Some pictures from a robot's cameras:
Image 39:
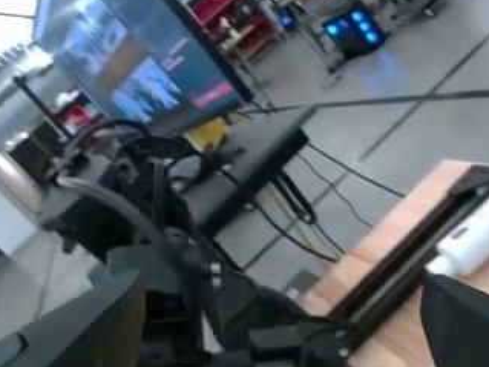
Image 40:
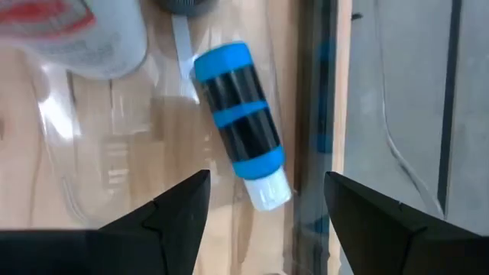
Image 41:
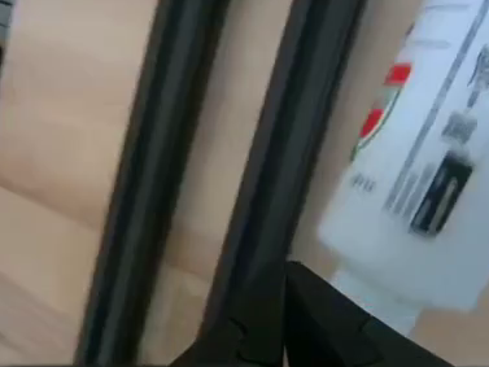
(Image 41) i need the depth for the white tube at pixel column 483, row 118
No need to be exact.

Approx. 91 millimeters.

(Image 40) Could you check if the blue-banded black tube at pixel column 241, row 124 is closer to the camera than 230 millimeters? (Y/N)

Y.

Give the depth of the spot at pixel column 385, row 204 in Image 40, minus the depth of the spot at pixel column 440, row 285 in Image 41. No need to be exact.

-22 millimeters.

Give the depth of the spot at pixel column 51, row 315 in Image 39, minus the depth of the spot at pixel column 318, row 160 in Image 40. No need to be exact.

-106 millimeters.

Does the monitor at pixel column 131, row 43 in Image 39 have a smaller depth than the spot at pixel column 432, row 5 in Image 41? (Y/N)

N.

